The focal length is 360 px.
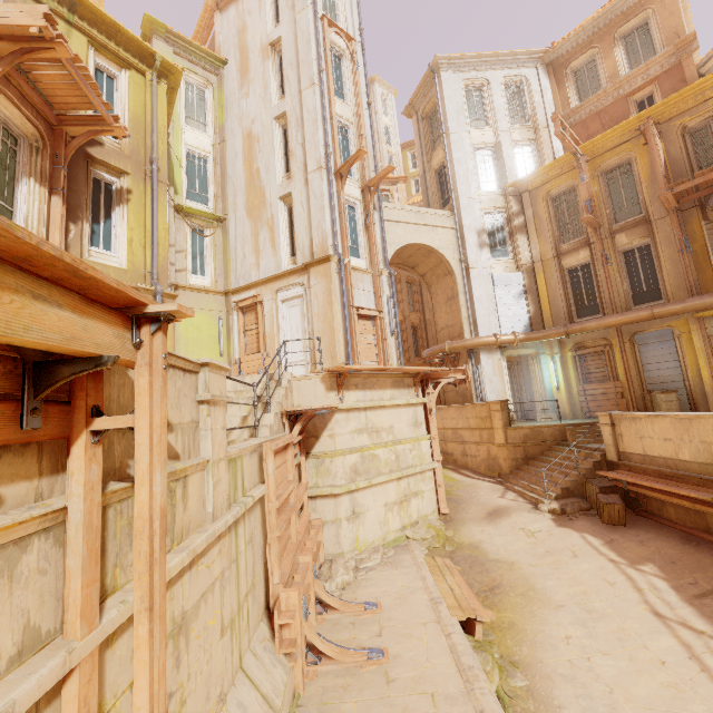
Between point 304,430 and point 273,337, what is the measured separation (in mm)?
5834

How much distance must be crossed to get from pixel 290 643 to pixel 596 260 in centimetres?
1842

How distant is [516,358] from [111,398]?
2038 cm

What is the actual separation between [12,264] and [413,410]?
11.4m

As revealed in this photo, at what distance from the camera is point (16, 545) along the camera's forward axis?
5.34 feet

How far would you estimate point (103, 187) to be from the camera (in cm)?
1093

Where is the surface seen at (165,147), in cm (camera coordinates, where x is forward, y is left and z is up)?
(1226, 657, 718)

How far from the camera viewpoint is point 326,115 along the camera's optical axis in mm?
15070

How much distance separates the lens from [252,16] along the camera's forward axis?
17375 mm

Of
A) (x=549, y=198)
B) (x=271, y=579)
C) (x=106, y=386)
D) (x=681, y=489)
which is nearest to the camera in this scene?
(x=106, y=386)

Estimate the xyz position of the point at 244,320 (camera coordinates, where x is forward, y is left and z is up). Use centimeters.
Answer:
(1571, 493, 160)

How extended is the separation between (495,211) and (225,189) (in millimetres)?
13788

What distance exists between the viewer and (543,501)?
11359 millimetres

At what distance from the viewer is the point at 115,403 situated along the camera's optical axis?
2.47m

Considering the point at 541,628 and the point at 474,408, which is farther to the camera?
the point at 474,408

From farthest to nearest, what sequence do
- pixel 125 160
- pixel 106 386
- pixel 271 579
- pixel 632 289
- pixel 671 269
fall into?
1. pixel 632 289
2. pixel 671 269
3. pixel 125 160
4. pixel 271 579
5. pixel 106 386

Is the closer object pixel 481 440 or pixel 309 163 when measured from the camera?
pixel 309 163

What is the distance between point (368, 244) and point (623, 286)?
446 inches

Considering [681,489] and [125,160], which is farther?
[125,160]

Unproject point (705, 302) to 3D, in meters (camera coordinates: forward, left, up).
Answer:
(12.69, -12.43, 1.92)

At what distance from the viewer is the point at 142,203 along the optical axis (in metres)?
11.4

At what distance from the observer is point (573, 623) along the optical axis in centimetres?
696

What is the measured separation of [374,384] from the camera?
11133 mm
